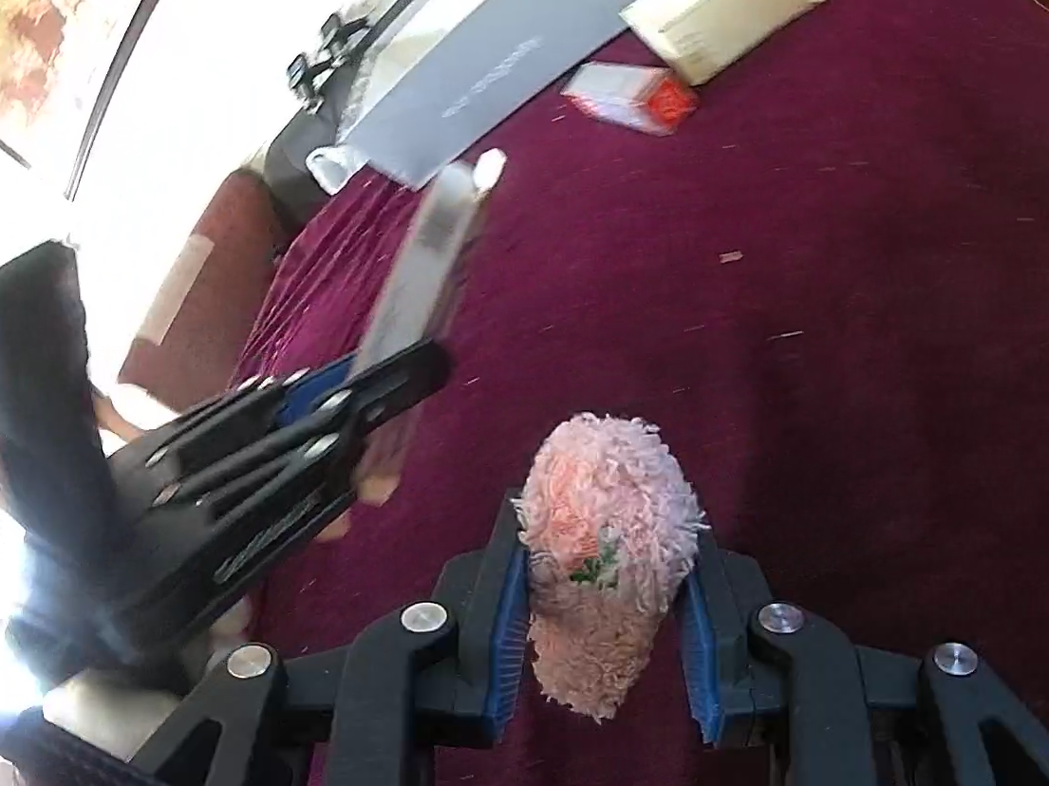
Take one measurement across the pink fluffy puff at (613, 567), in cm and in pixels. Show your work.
Physical size: about 2.6 cm
Opposite edges: (521, 525), (673, 595)
Size in pixels = sqrt((673 - 521)^2 + (595 - 525)^2) = 167 px
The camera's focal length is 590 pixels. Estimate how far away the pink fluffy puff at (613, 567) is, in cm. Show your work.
Depth = focal length * physical size / size in pixels = 590 * 2.6 / 167 = 9.2 cm
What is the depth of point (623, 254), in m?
0.273
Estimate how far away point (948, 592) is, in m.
0.120
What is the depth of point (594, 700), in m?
0.099
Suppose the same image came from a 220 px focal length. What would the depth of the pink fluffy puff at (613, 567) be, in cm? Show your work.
Depth = focal length * physical size / size in pixels = 220 * 2.6 / 167 = 3.4 cm
